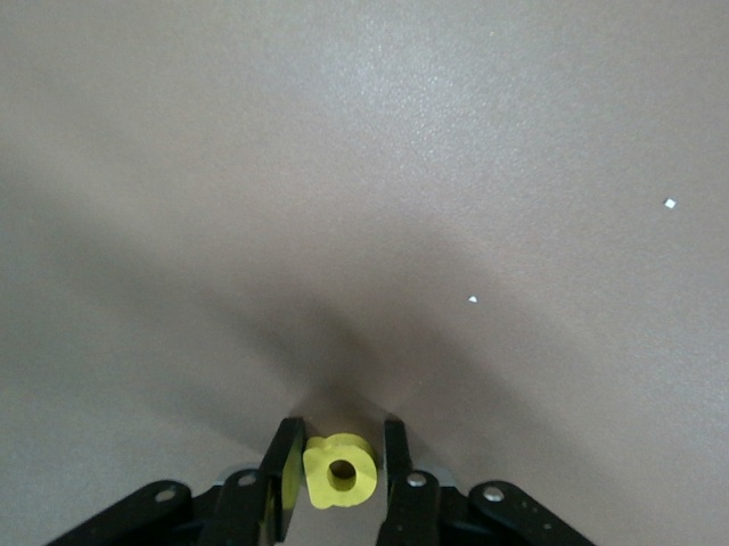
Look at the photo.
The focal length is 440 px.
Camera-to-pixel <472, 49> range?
Its depth is about 13.3 cm.
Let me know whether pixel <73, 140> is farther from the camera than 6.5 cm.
Yep
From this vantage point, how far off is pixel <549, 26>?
Roughly 13.1 cm.
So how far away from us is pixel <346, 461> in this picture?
Looks like 15.7 cm.
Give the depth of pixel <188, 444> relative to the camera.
It's 16.0 cm away.
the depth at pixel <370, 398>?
15.4 cm from the camera.
